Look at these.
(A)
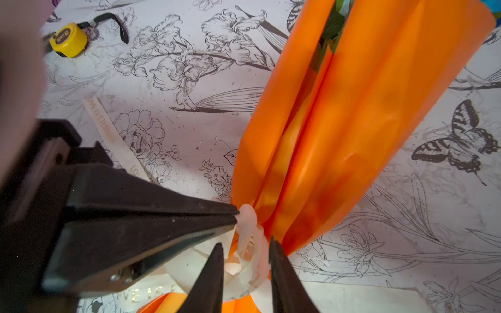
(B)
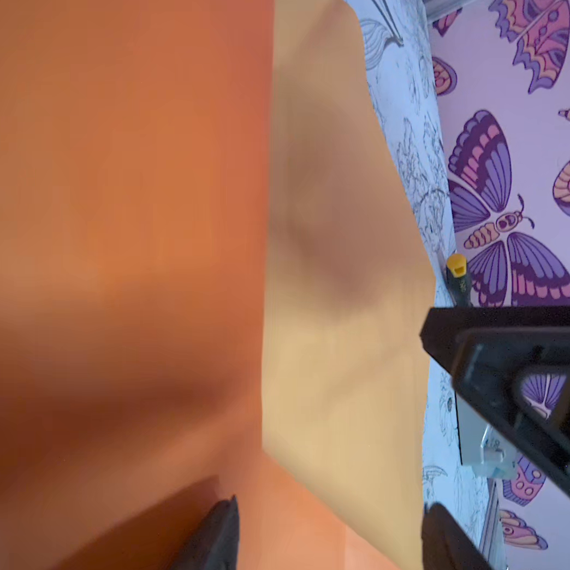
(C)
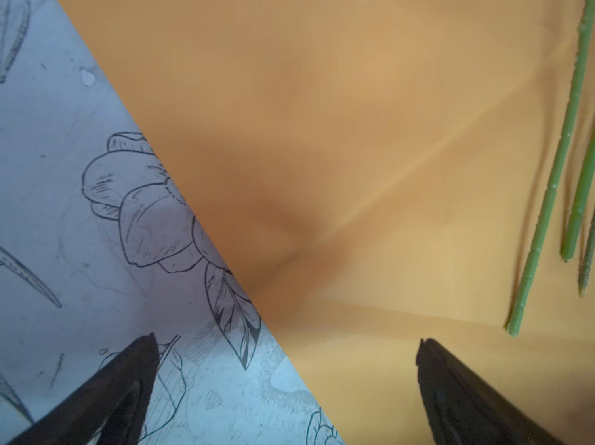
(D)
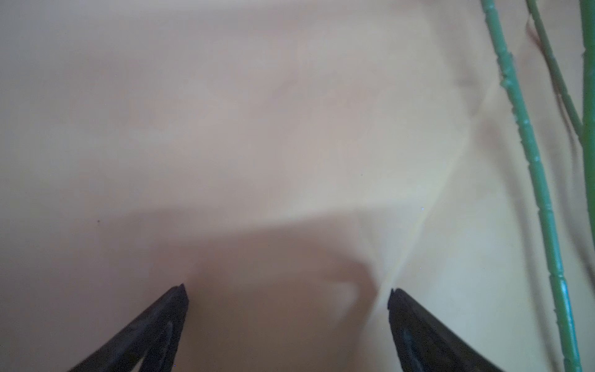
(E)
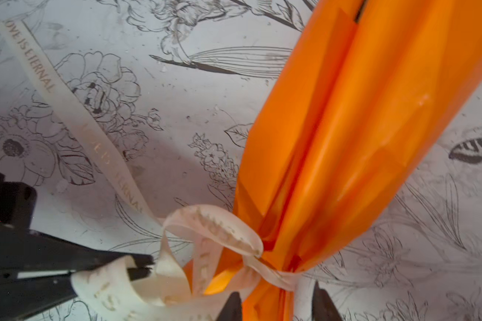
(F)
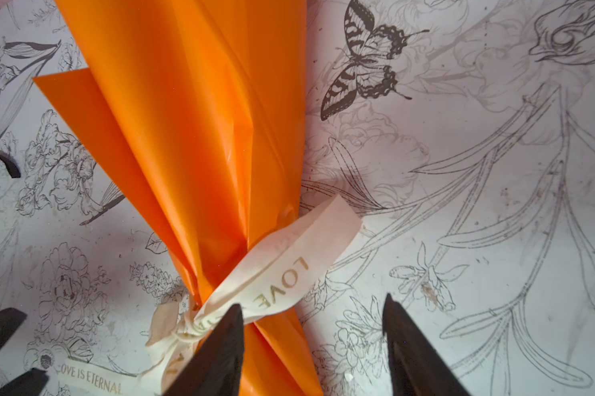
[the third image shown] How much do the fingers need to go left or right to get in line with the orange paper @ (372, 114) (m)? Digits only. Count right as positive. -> 0.049
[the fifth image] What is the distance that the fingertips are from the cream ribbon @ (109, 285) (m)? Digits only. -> 0.069
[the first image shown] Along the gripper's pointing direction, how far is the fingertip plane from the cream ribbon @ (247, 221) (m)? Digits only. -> 0.026
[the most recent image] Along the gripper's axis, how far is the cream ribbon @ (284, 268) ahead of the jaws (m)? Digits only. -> 0.048
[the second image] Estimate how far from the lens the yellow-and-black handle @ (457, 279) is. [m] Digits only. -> 0.448
